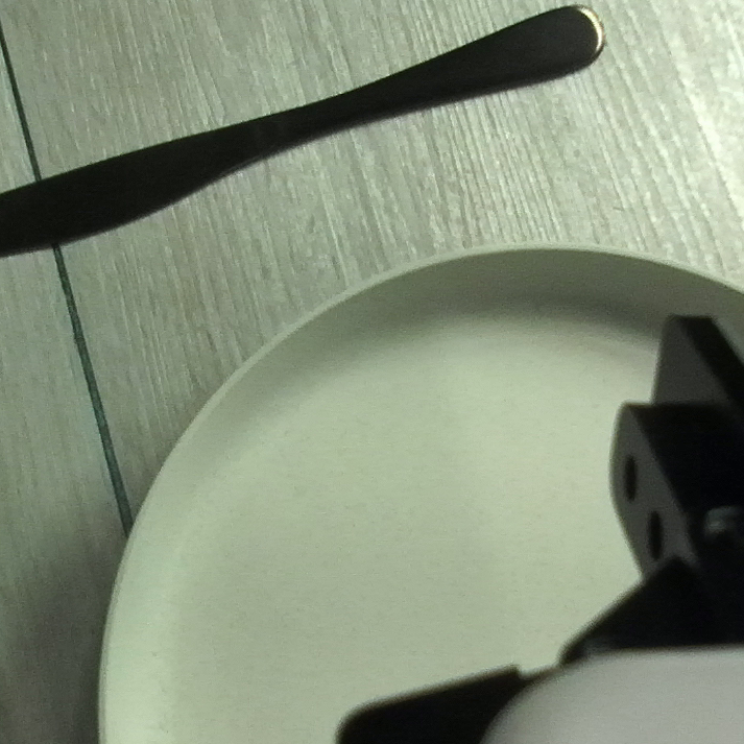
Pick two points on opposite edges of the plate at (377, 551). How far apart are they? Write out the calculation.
Real size ≈ 11.5 cm
Edges: (181, 439), (512, 664)
Size in pixels = sqrt((512 - 181)^2 + (664 - 439)^2) = 400 px
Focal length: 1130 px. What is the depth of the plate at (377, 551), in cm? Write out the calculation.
Depth = focal length * real size / size in pixels = 1130 * 11.5 / 400 = 32.5 cm
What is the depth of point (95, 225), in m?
0.35
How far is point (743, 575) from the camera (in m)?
0.11
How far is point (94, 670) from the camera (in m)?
0.32
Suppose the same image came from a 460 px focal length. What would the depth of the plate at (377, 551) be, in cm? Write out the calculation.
Depth = focal length * real size / size in pixels = 460 * 11.5 / 400 = 13.2 cm
